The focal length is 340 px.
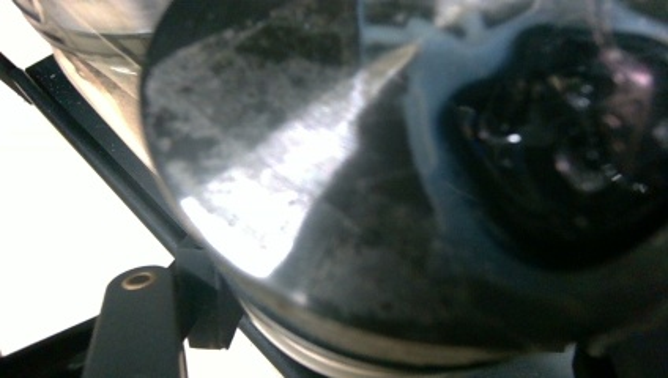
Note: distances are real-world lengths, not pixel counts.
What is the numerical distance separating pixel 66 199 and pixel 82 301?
71 mm

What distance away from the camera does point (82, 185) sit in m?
0.222

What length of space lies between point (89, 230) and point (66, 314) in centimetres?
4.9

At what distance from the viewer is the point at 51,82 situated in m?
0.247

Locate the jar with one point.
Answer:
(355,196)

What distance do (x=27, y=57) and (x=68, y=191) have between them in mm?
126

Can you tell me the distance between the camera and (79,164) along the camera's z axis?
0.229 metres

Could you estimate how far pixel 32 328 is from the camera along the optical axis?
181mm

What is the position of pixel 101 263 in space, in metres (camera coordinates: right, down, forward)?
(-0.135, 0.044, 0.199)

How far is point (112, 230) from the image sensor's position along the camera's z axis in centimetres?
20.8

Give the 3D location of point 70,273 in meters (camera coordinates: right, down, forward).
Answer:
(-0.152, 0.049, 0.196)

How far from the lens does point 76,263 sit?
0.651 ft

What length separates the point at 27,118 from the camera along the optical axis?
24.1 cm

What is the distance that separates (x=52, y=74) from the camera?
251 millimetres

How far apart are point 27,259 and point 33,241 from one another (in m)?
0.011
